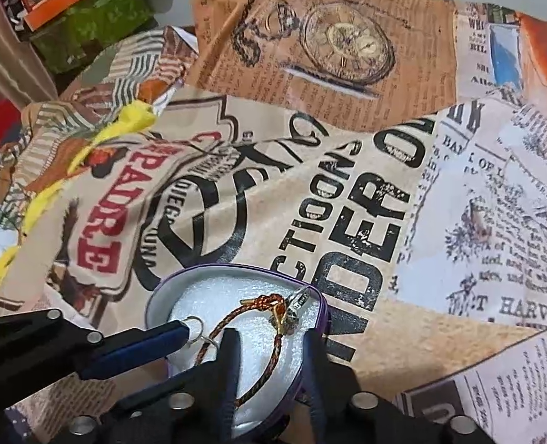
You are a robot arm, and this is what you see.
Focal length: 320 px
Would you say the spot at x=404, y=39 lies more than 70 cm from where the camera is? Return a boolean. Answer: false
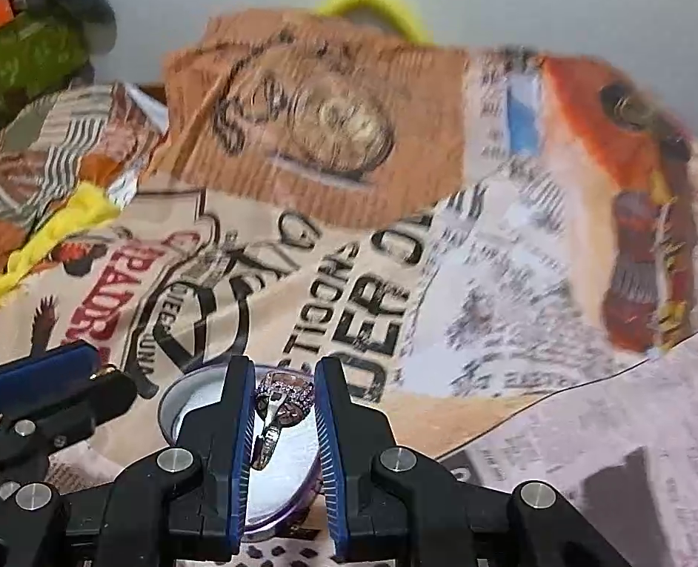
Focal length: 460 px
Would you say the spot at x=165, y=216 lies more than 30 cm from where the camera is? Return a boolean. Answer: true
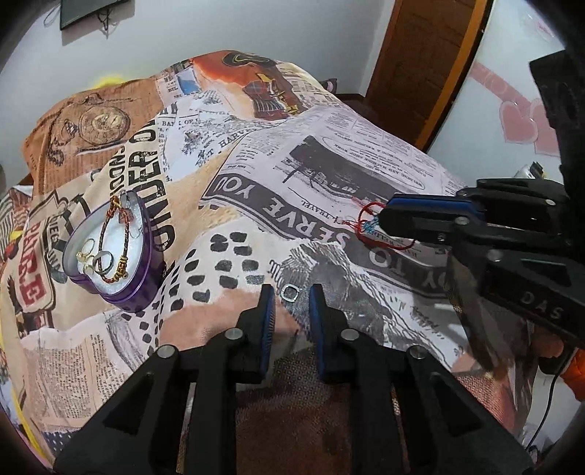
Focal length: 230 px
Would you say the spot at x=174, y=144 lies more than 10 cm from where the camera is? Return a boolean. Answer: true
